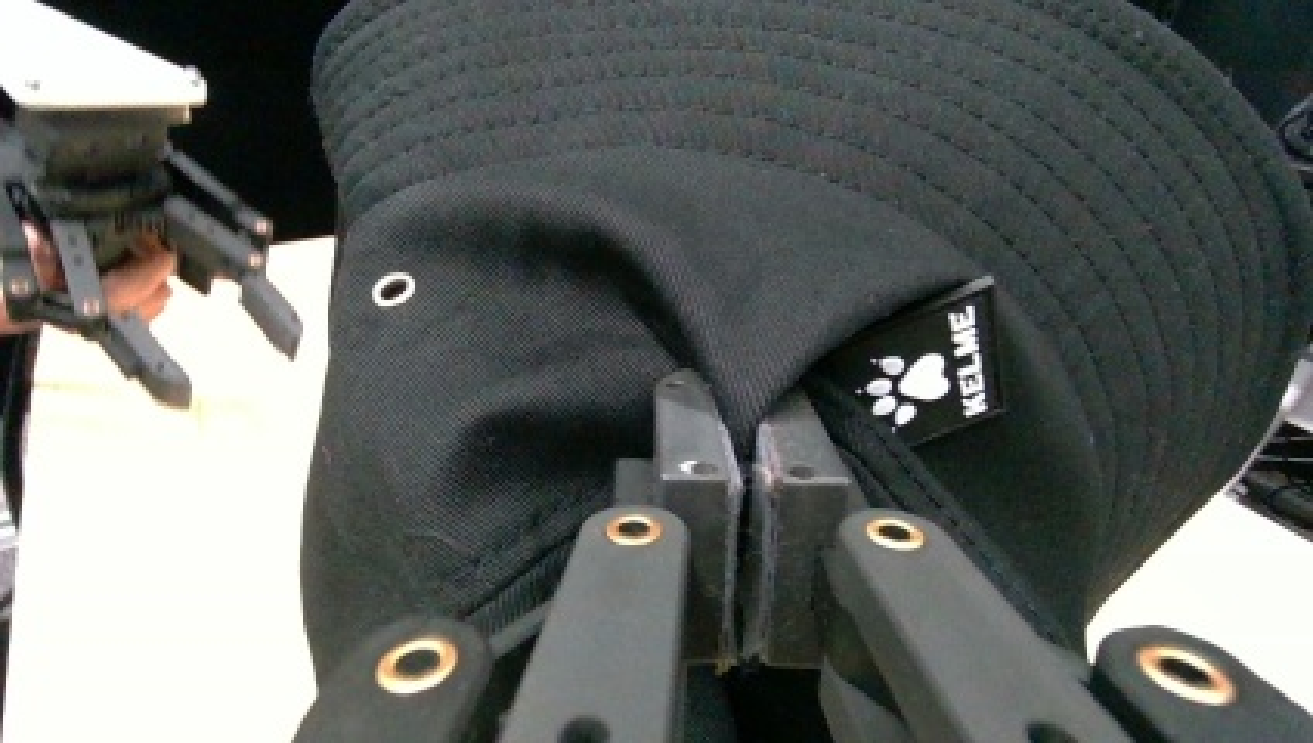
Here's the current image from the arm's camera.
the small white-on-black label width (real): 2.0 cm
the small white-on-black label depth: 9.6 cm
